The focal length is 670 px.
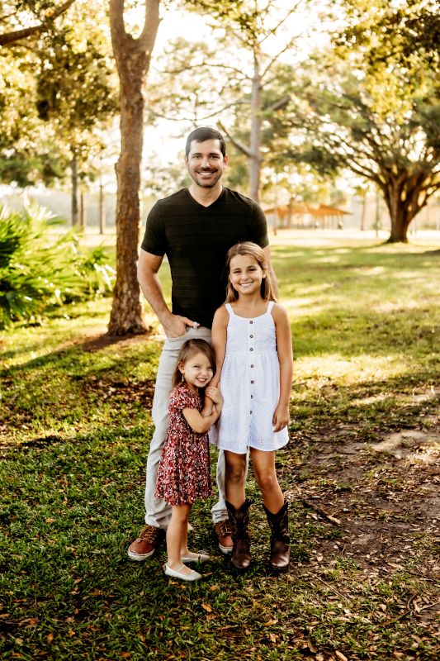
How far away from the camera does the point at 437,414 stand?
6680mm

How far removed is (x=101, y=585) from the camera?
360 cm

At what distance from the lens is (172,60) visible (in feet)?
71.4

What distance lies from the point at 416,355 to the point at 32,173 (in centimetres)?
2969

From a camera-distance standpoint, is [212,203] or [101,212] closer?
[212,203]

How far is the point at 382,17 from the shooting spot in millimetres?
9367

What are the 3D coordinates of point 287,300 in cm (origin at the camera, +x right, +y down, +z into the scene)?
(150, -67, 1472)

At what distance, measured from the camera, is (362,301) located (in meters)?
13.9

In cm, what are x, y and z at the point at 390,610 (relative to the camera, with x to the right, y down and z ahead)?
(86, 141, 337)

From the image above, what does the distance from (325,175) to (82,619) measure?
3340 centimetres

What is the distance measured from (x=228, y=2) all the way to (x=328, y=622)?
913 cm

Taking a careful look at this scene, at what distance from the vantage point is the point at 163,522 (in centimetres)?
395

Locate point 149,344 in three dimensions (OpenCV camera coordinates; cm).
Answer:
(-101, 21, 960)

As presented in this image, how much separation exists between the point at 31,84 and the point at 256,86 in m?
11.2

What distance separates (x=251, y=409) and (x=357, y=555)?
1.16m

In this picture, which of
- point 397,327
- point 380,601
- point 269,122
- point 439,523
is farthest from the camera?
point 269,122

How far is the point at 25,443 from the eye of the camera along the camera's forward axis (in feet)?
19.7

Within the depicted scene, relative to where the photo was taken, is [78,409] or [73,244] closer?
[78,409]

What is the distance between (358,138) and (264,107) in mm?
6332

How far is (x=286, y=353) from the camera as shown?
359cm

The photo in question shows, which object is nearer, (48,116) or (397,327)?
(397,327)

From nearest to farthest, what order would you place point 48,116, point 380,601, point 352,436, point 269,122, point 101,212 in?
point 380,601
point 352,436
point 48,116
point 269,122
point 101,212

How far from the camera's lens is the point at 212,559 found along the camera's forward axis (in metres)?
3.87
